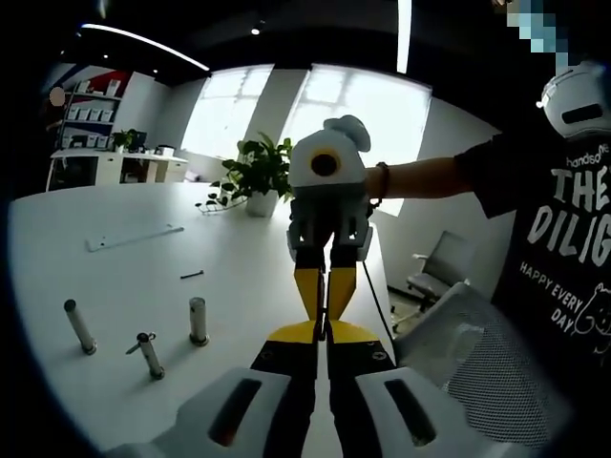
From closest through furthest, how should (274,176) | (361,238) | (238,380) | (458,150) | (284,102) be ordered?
(238,380) < (361,238) < (274,176) < (458,150) < (284,102)

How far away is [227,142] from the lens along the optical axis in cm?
307.7

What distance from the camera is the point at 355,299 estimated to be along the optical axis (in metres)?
0.443

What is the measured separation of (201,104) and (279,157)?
416.2 cm

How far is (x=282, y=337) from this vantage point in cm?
8.7

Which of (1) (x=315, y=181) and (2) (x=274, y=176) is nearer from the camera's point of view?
(1) (x=315, y=181)

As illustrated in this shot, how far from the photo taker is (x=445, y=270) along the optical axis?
1745mm

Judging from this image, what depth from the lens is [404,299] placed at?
87.72 inches

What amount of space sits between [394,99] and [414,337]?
2836 mm

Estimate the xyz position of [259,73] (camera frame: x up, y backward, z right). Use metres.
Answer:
(2.894, -2.726, -1.072)

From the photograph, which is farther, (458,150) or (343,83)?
(343,83)

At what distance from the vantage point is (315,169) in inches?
7.01

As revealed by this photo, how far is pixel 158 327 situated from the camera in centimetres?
17.9

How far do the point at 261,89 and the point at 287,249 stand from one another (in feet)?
11.293

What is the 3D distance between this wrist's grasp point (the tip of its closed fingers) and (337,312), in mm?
25

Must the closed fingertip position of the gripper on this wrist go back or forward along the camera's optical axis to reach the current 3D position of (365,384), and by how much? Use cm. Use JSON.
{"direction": "back", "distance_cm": 6.4}

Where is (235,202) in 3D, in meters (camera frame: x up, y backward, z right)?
(0.143, -0.903, -0.395)

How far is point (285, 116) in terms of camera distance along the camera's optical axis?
8.364 feet

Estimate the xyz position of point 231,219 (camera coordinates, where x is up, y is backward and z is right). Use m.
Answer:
(0.046, -0.689, -0.315)

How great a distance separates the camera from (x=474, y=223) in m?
2.014

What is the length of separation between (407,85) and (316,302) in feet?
10.121

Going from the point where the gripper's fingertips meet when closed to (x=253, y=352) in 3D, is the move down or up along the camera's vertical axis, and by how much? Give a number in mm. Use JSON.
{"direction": "down", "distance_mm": 97}

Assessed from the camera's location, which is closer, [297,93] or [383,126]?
[383,126]

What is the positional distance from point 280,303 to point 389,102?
280.3 cm

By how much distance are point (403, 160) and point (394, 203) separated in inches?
22.11

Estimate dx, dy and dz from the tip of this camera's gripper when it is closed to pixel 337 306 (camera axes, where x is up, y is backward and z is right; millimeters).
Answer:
(4, -25, 11)

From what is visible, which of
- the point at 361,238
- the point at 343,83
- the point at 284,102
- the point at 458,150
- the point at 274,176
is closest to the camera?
the point at 361,238
